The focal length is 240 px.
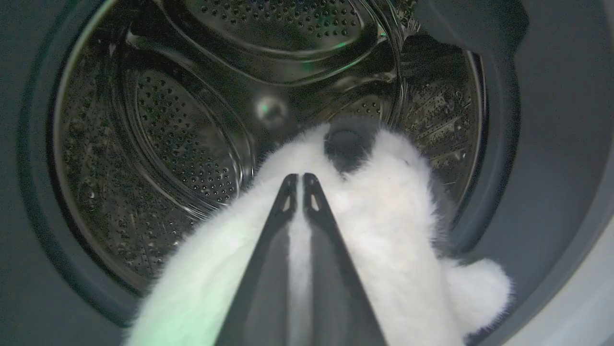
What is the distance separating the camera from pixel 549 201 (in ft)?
0.44

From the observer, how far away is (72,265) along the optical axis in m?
0.14

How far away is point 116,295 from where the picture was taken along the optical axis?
167 millimetres

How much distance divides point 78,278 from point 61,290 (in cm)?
1.8

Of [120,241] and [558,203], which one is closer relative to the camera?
[558,203]

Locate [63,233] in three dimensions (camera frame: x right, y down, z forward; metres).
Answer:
(-0.153, 0.042, 0.143)

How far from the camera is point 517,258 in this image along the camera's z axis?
153 mm

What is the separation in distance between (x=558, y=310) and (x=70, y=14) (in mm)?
353

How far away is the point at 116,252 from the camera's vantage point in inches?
7.25

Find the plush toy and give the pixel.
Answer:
(384, 202)

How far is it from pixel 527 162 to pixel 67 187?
29.5cm

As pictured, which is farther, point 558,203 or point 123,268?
point 123,268

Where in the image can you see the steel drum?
(183, 120)

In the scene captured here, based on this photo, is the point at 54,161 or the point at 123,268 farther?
the point at 123,268

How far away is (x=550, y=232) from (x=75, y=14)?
0.28 m

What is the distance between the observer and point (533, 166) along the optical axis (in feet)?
0.46

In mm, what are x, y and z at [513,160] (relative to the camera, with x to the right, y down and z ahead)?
(137, -5, 150)

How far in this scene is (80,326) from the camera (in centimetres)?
12.8

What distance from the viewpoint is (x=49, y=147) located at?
13.2 centimetres
